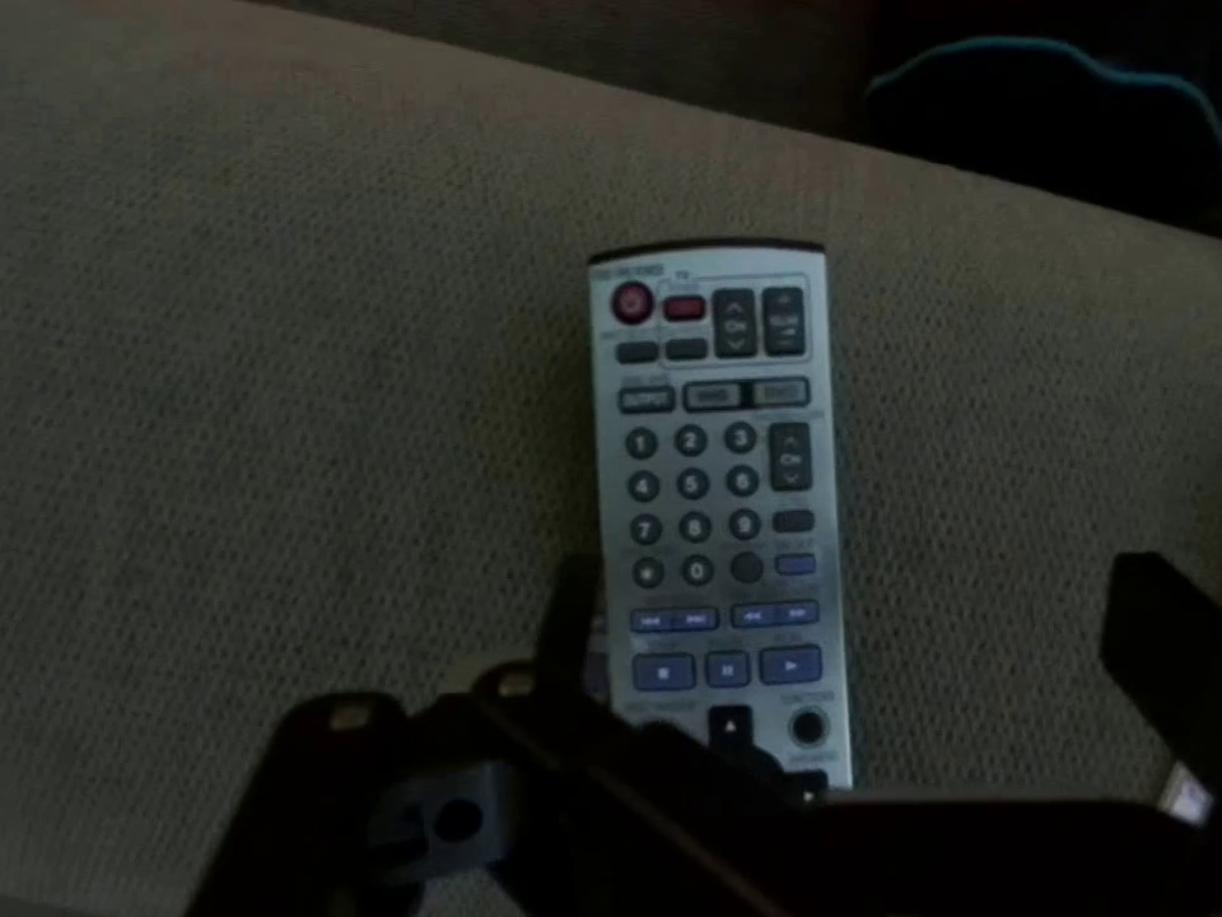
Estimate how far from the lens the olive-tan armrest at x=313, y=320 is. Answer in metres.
0.223 m or so.
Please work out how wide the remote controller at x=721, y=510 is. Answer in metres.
I'd put it at 0.053 m.
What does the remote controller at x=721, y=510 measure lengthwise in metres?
It measures roughly 0.108 m.
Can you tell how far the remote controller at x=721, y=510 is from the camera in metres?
Around 0.207 m.
